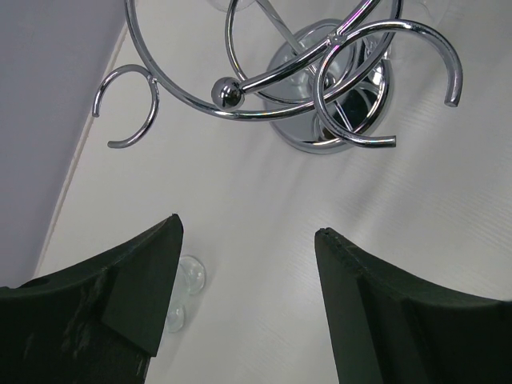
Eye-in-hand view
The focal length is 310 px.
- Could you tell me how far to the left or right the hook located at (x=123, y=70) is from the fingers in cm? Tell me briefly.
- Something like 7.1 cm to the left.
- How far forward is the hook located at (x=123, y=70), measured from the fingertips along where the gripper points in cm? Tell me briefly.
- 8.8 cm forward.
